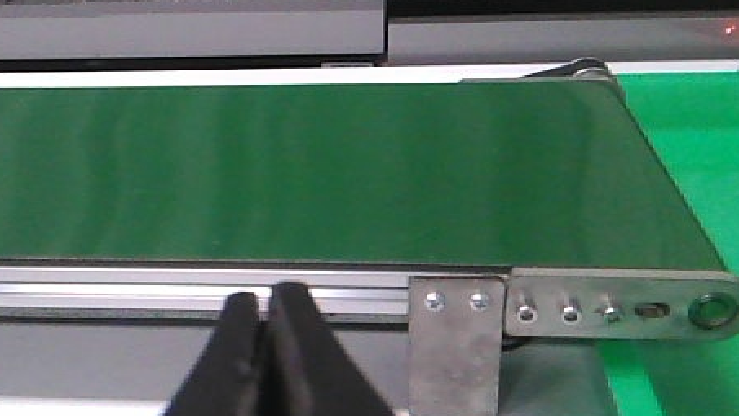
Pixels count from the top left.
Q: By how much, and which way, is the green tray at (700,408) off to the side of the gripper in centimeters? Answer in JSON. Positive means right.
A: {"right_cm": 16.4}
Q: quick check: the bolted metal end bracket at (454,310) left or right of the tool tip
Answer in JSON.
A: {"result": "right"}
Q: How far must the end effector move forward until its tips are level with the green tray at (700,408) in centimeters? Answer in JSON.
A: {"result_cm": 15.5}
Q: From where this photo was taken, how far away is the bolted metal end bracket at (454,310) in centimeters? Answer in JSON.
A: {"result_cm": 29.0}
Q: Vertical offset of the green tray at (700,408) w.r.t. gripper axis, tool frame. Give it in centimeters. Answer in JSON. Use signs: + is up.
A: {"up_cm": -13.7}
